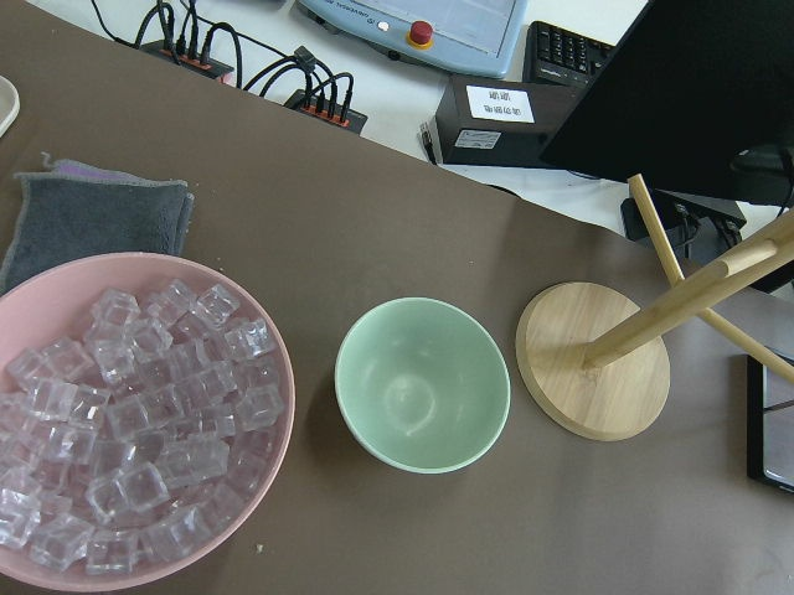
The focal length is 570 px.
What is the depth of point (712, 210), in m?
0.729
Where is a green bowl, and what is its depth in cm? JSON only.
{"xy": [423, 381], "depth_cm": 47.0}
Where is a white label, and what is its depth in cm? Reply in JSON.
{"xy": [489, 104], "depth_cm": 68.9}
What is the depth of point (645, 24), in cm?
43.1
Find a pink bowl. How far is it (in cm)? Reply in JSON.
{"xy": [40, 310], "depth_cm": 36.7}
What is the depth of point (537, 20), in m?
0.876
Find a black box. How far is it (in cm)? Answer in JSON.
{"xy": [469, 141], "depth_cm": 69.1}
